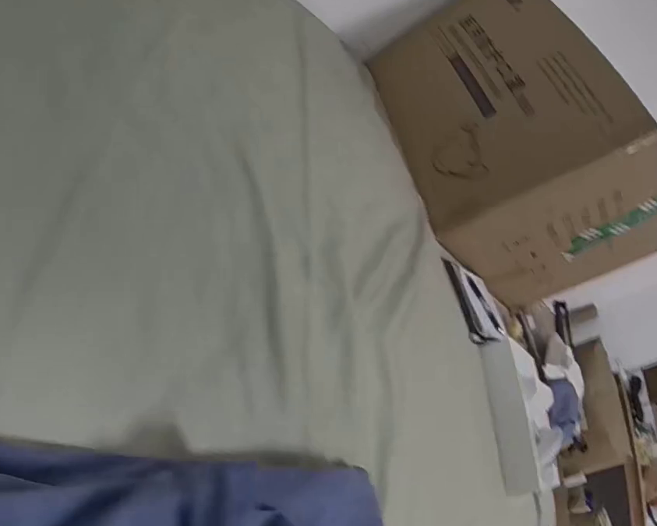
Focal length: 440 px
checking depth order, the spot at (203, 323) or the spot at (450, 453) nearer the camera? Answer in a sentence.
Pretty sure it's the spot at (203, 323).
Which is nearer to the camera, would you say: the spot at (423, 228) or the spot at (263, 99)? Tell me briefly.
the spot at (263, 99)
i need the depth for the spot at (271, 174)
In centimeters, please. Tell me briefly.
About 45.5 cm from the camera.
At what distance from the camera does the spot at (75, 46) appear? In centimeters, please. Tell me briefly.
About 31.7 cm from the camera.
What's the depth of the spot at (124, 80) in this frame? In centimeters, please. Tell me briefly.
Depth: 34.3 cm.
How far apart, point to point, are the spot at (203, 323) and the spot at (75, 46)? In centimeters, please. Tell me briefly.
Best guess: 26.8 cm.
